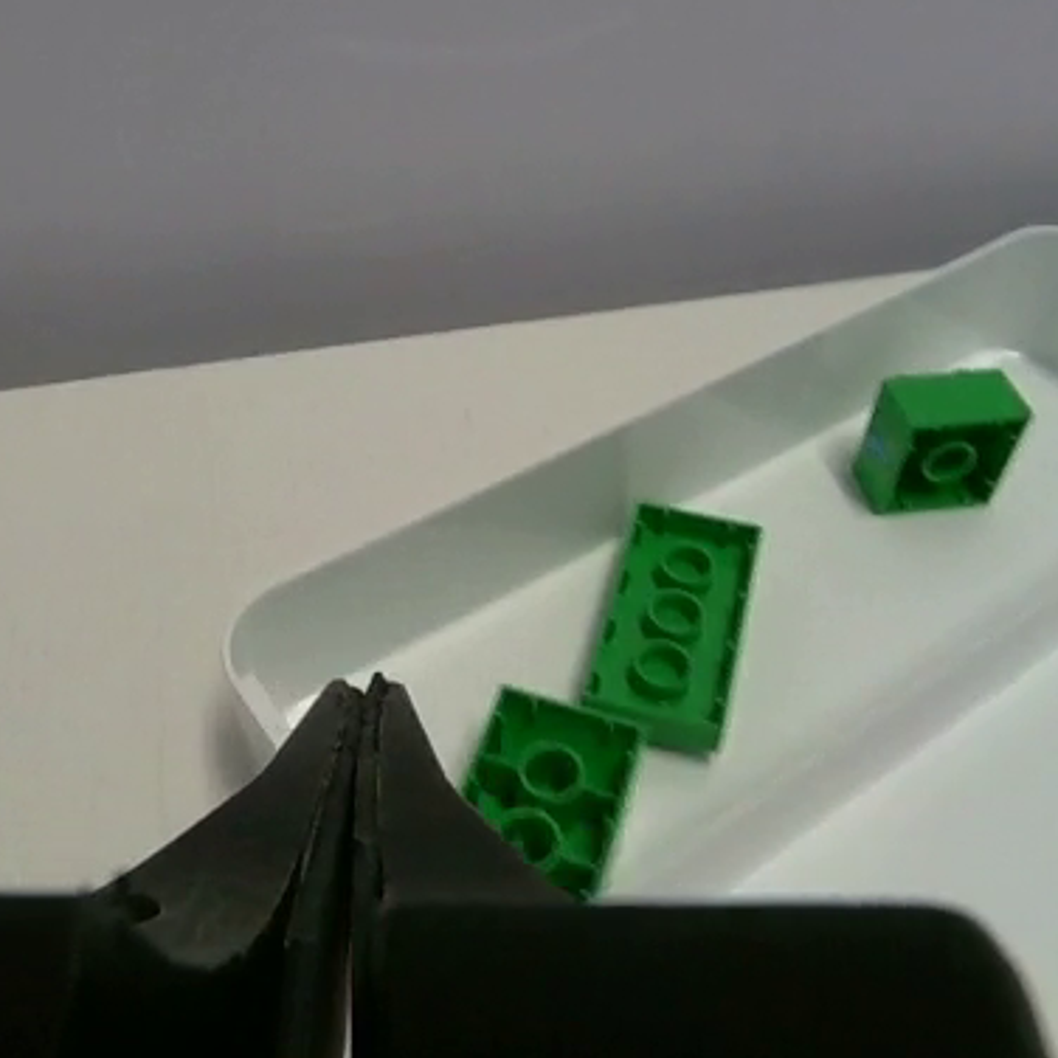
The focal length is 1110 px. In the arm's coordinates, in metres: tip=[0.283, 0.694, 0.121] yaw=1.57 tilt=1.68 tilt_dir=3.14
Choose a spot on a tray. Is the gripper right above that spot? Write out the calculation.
Tray: pixel (1020, 710)
Spot straight below the gripper: (376, 996)
Offset right in the image ≈ 0.145 m
Offset up in the image ≈ 0.064 m
Image right, in the arm's axes = (cos(yaw), sin(yaw)) = (cos(1.57), sin(1.57)) = (0.001, 1.000)
Image up, in the arm's axes = (-sin(yaw), cos(yaw)) = (-1.000, 0.001)
Move = offset right × image right + offset up × image up = 0.145 × (0.001, 1.000) + 0.064 × (-1.000, 0.001) = (-0.064, 0.145) m
Goal = tip + move = (0.283, 0.694) + (-0.064, 0.145) = (0.219, 0.839) m
Length of the move = √((-0.064)² + 0.145²) = 0.158 m
Lined up (within 0.02 m)? 0.158 ≥ 0.02, so no
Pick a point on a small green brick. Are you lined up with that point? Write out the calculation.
Small green brick: pixel (946, 431)
Spot straight below the gripper: (376, 996)
Offset right in the image ≈ 0.139 m
Offset up in the image ≈ 0.127 m
Image right, in the arm's axes = (cos(yaw), sin(yaw)) = (cos(1.57), sin(1.57)) = (0.001, 1.000)
Image up, in the arm's axes = (-sin(yaw), cos(yaw)) = (-1.000, 0.001)
Move = offset right × image right + offset up × image up = 0.139 × (0.001, 1.000) + 0.127 × (-1.000, 0.001) = (-0.127, 0.139) m
Goal = tip + move = (0.283, 0.694) + (-0.127, 0.139) = (0.156, 0.833) m
Length of the move = √((-0.127)² + 0.139²) = 0.188 m
Lined up (within 0.02 m)? 0.188 ≥ 0.02, so no
